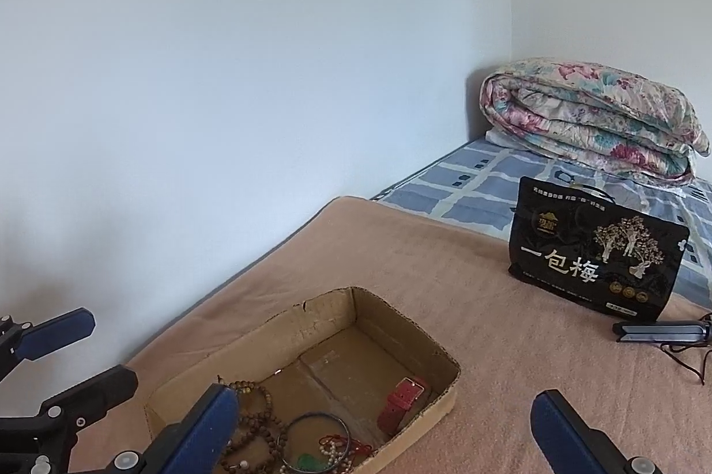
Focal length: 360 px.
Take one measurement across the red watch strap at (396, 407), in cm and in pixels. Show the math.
Real span ≈ 5.1 cm
Endpoints: (381, 431), (415, 380)
Span in pixels = √((415 - 381)² + (431 - 380)²) = 61 px
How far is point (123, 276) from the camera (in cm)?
37.0
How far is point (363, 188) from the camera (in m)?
0.736
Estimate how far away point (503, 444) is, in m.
0.293
